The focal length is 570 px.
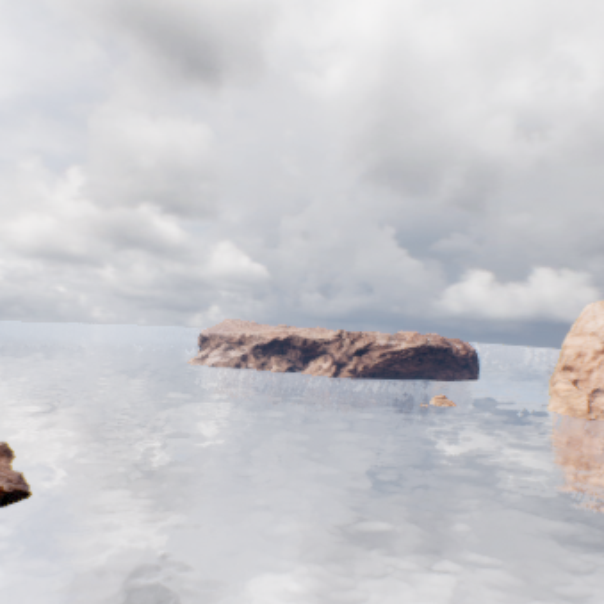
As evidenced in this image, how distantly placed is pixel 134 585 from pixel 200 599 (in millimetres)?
5816

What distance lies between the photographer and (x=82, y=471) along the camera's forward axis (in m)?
70.5

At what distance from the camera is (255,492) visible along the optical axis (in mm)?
67517

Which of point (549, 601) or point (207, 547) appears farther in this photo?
point (207, 547)

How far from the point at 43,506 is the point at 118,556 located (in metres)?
15.4

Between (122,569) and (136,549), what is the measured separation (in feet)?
13.0

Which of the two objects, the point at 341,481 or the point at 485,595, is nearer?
the point at 485,595

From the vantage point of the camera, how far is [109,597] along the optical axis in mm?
40246

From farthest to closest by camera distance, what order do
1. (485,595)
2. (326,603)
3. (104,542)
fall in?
(104,542) > (485,595) > (326,603)

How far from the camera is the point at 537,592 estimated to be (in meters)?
48.0

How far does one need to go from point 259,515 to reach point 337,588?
16641 mm

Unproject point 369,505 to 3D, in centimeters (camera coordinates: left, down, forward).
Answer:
(-779, 2452, 6637)

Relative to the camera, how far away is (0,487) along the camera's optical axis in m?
56.9

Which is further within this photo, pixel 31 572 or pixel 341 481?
pixel 341 481

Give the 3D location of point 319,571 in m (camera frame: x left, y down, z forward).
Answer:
(-1.46, 24.02, 48.12)

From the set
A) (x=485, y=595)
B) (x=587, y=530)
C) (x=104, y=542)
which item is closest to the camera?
(x=485, y=595)

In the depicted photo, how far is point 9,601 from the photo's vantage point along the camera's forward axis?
126ft

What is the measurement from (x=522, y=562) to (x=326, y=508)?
20.8 meters

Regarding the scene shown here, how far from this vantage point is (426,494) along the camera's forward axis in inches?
2840

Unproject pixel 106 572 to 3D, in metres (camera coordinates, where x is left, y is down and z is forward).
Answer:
(16.66, 23.03, 44.07)

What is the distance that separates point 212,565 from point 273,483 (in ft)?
81.3

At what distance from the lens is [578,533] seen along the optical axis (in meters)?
62.8

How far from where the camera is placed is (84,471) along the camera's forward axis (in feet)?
232
